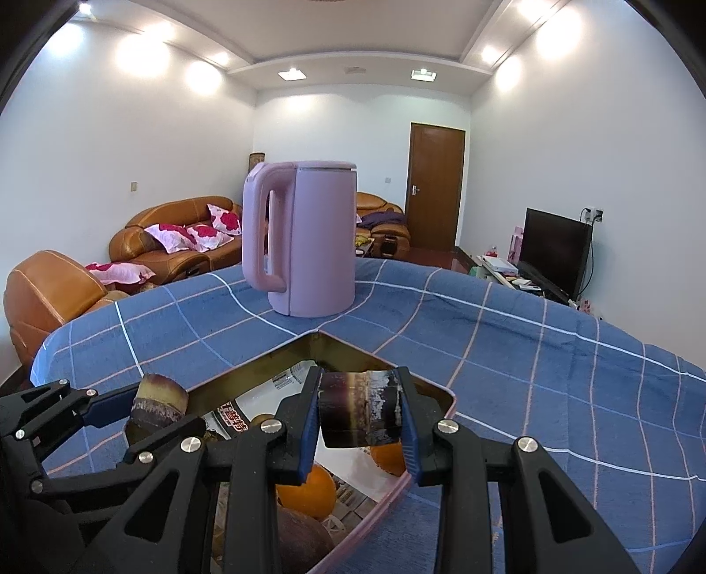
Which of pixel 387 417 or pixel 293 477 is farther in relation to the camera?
pixel 387 417

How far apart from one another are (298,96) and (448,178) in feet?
9.161

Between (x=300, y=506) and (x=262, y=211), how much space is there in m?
0.280

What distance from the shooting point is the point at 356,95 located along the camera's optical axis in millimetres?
3335

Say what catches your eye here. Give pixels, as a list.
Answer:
- tray (444,399)

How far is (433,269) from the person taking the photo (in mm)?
413

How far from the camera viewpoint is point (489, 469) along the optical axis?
0.062 meters

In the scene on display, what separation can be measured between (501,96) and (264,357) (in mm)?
3541

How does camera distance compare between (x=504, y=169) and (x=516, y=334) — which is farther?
(x=504, y=169)

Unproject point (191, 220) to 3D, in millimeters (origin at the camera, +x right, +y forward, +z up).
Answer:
(-1726, 2363, 875)

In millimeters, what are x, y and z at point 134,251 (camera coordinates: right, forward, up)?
(-1750, 1578, 409)

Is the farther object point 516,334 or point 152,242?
point 152,242

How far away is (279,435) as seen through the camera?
2.86 inches

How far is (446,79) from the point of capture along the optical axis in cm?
272.4

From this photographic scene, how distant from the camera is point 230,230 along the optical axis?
103.46 inches

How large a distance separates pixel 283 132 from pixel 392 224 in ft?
8.038

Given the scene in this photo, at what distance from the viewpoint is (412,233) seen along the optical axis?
4.125 meters

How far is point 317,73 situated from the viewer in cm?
294.0
